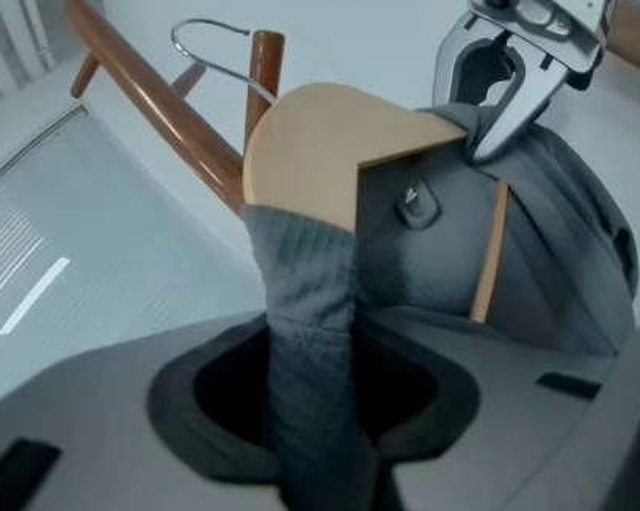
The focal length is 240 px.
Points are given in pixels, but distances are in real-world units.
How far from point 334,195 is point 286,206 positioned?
2.2cm

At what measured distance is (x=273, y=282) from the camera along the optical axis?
0.091 metres

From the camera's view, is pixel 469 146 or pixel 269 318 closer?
pixel 269 318

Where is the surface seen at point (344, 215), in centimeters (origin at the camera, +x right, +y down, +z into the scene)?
(1.1, -1.7, 10.0)

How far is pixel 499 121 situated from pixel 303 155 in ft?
0.475

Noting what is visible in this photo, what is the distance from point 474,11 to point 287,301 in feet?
0.824

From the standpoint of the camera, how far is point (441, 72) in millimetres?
149

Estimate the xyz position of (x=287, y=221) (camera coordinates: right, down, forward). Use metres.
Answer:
(-0.013, -0.013, 0.093)

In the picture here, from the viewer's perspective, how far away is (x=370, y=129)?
0.111 meters

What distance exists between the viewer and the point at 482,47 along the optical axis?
0.123 meters

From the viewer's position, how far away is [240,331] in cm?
8.5

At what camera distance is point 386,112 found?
0.380ft

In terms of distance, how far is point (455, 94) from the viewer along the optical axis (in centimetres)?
15.0

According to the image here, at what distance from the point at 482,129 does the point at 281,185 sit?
151 millimetres

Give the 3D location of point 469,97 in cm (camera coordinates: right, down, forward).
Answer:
(13.7, -13.1, 15.9)

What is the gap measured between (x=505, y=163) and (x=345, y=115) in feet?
0.425

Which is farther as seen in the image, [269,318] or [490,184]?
[490,184]

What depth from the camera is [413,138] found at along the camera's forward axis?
12.1cm

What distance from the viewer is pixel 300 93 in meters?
0.101

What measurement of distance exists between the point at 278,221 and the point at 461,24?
0.222 m
